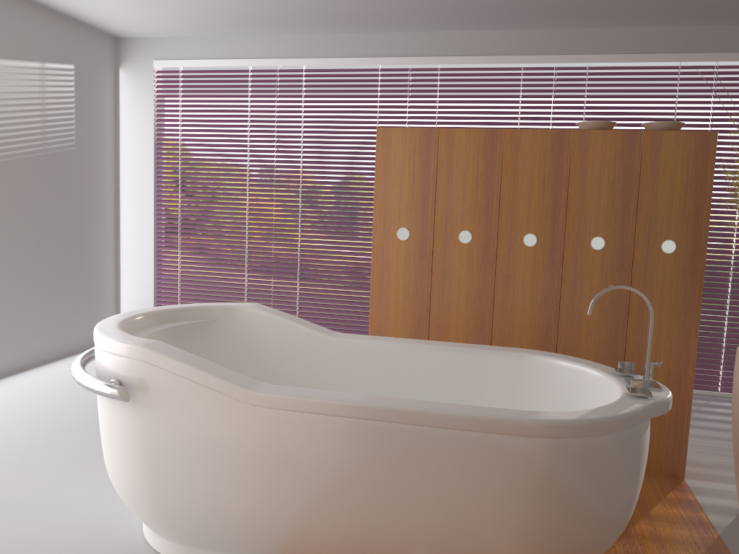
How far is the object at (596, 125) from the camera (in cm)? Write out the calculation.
Edges: (576, 125), (616, 125)
Actual size ≈ 17.4 cm
Apparent size = 616 - 576 = 40 px
Focal length ≈ 640 px
Depth = focal length × actual size / apparent size = 640 × 17.4 / 40 = 278.4 cm
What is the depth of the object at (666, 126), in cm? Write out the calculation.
Edges: (642, 124), (685, 124)
Actual size ≈ 18.2 cm
Apparent size = 685 - 642 = 43 px
Depth = focal length × actual size / apparent size = 640 × 18.2 / 43 = 270.9 cm
